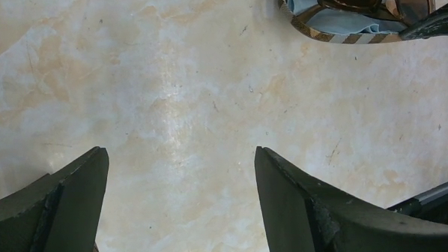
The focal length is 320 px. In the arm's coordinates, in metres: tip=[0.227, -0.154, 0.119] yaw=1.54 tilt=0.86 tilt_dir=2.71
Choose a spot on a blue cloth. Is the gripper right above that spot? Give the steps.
Blue cloth: pixel (333, 22)
Where the gripper would land: (121, 127)
Gap right in the picture ~ 0.157 m
Gap up in the picture ~ 0.082 m
Picture right, in the arm's axes = (cos(yaw), sin(yaw)) = (cos(1.54), sin(1.54)) = (0.031, 1.000)
Picture up, in the arm's axes = (-sin(yaw), cos(yaw)) = (-1.000, 0.031)
Move = gap right * picture right + gap up * picture up = 0.157 * (0.031, 1.000) + 0.082 * (-1.000, 0.031) = (-0.077, 0.160) m
Target = tip + move = (0.227, -0.154) + (-0.077, 0.160) = (0.150, 0.006) m
Length of the move = sqrt((-0.077)**2 + 0.160**2) = 0.178 m
Lined up (within 0.02 m)? 0.178 >= 0.02, so no
